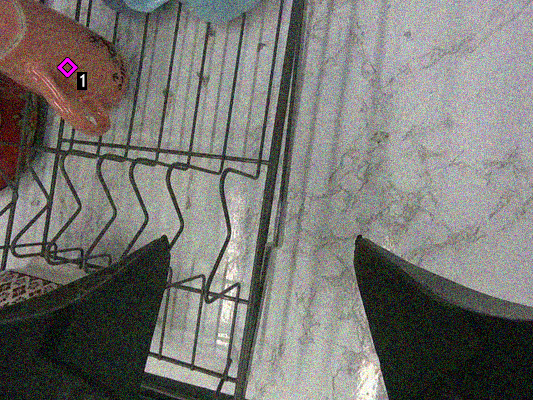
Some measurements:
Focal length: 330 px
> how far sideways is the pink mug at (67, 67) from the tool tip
For the pink mug at (67, 67): 137 millimetres to the left.
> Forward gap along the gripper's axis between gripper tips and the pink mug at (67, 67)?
Approximately 140 millimetres.
